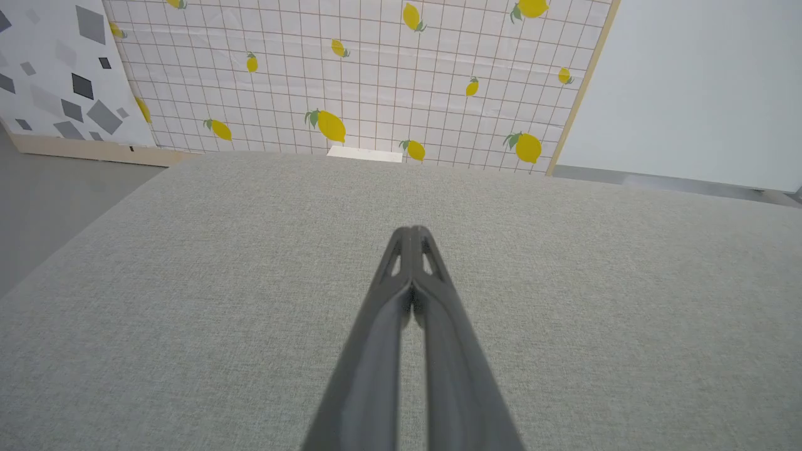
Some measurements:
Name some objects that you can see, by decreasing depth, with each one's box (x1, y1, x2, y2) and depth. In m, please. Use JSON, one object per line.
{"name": "white board", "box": [327, 146, 404, 163], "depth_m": 0.923}
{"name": "lemon print board", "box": [107, 0, 617, 174], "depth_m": 0.822}

